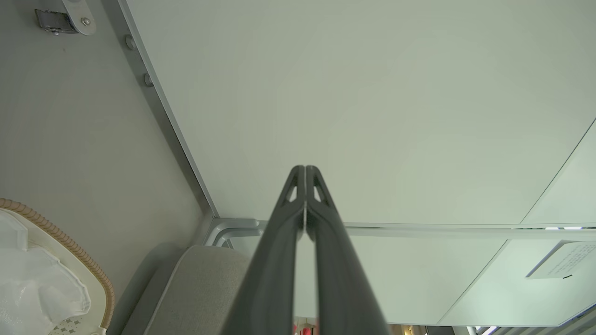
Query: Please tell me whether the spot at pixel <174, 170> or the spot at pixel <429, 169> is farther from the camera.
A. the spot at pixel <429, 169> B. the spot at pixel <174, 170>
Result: B.
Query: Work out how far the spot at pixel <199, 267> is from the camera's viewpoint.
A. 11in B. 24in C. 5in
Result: B.
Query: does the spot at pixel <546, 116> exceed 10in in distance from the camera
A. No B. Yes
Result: B.
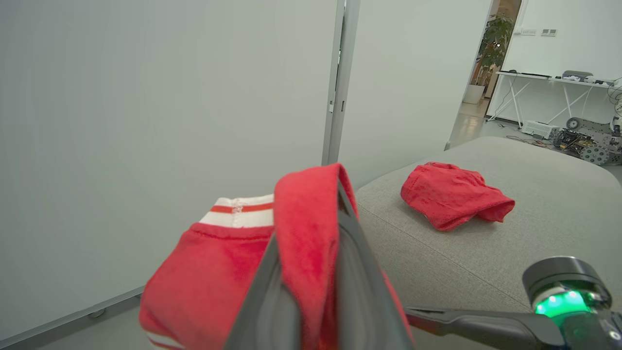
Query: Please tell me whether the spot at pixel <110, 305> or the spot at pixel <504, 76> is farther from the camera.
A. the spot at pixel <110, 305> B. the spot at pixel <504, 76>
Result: B.
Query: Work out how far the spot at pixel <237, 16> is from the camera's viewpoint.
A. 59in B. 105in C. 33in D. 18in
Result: D.
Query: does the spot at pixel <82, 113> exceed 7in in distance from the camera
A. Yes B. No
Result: A.
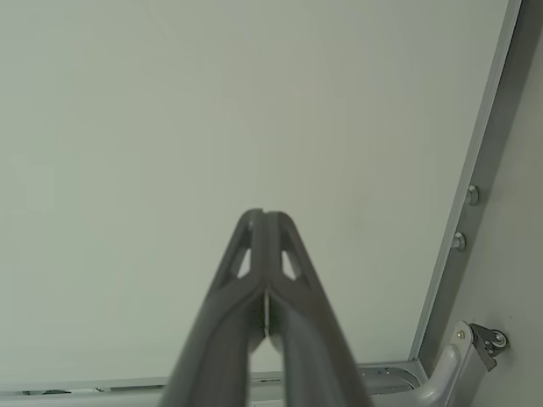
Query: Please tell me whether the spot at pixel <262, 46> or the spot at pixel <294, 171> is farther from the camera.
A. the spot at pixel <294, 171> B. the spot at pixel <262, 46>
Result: A.
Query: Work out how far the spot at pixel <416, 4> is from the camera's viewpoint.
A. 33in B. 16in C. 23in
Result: C.
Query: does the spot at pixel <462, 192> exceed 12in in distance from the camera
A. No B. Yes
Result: B.
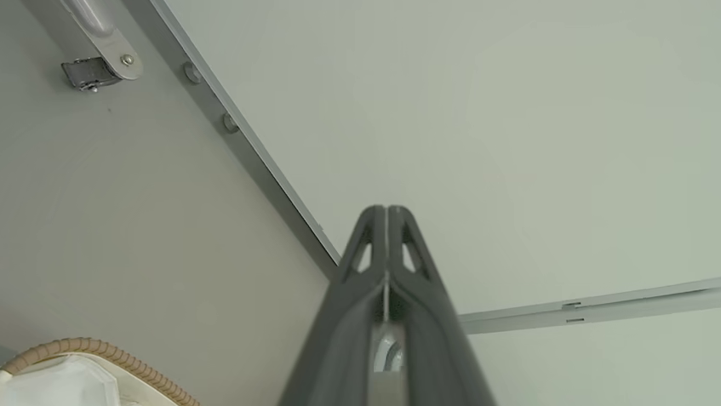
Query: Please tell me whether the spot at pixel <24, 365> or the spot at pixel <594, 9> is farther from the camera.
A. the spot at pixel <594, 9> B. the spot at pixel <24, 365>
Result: A.
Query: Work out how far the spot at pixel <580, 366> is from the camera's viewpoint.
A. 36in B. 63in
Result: A.
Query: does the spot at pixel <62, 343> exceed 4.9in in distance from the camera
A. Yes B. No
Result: A.
